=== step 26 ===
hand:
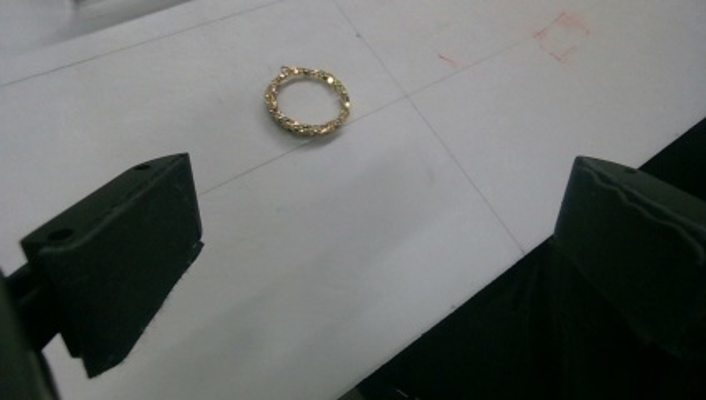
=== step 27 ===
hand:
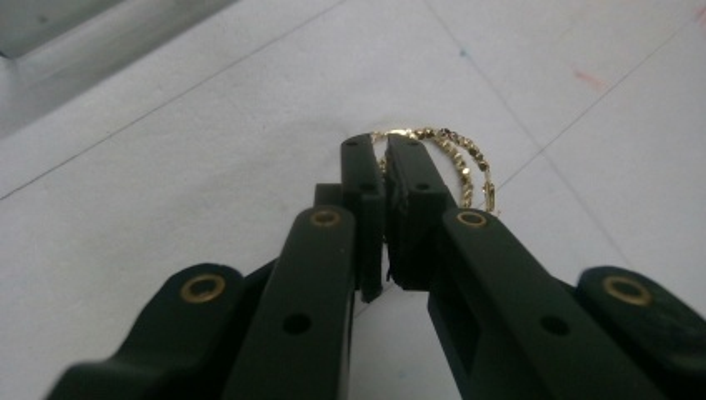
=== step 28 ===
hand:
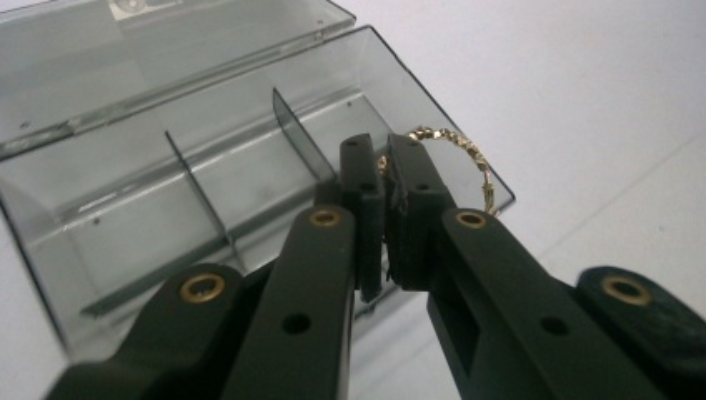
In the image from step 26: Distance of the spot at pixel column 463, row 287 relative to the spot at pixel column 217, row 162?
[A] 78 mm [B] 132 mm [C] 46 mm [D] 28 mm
B
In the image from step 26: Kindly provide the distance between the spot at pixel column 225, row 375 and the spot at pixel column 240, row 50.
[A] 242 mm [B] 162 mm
B
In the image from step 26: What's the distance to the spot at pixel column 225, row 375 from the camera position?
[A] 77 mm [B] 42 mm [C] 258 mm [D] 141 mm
D
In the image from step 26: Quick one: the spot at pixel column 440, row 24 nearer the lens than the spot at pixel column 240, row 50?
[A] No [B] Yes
A
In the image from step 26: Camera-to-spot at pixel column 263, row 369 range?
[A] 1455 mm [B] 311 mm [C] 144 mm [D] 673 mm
C
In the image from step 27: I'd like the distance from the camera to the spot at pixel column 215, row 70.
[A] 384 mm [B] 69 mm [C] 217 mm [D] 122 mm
D
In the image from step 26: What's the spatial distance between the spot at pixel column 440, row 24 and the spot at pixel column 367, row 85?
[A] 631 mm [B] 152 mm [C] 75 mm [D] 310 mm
C
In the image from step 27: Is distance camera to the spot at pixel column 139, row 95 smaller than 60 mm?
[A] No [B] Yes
A
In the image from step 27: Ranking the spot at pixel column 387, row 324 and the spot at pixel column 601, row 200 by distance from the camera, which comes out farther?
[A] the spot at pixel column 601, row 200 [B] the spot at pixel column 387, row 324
A
